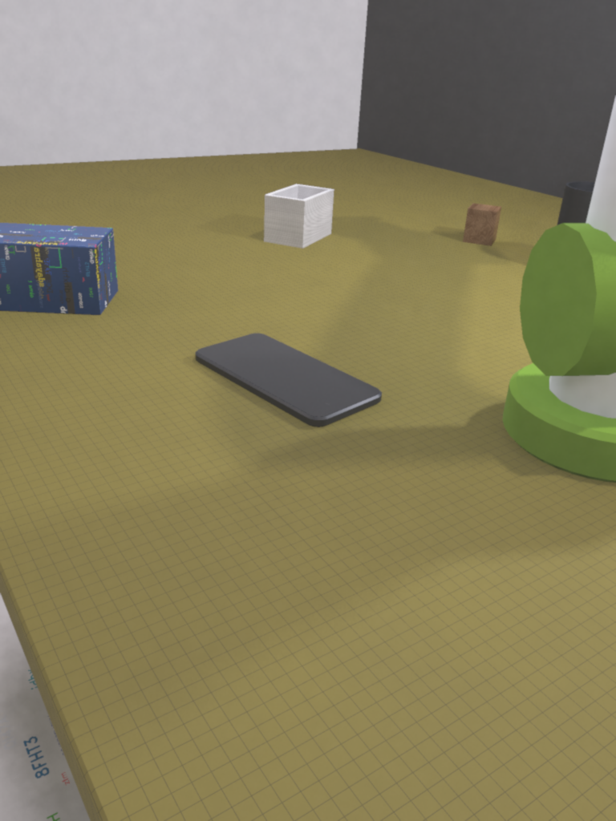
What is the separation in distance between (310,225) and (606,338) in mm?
569

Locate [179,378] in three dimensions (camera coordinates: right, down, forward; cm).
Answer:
(-10.2, -2.5, 56.0)

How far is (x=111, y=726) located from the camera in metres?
0.281

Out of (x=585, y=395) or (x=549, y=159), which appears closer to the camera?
(x=585, y=395)

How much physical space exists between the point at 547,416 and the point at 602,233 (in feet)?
0.387

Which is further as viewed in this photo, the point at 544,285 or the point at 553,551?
the point at 544,285

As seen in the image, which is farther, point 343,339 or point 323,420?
point 343,339

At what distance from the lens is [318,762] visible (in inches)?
10.69

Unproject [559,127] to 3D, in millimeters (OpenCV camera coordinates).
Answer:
(453, -509, 1270)

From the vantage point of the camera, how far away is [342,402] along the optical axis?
0.519 m

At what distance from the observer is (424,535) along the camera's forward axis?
399mm

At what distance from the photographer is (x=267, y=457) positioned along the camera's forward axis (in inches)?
18.24

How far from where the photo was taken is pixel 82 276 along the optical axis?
65.3 cm

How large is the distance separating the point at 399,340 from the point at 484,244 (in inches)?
15.43

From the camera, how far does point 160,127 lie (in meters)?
3.686

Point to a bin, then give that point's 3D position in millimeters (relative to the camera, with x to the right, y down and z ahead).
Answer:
(297,215), at (-13, -248, 897)

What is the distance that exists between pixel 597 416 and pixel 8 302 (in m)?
0.525

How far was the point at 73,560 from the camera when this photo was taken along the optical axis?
36.6 cm
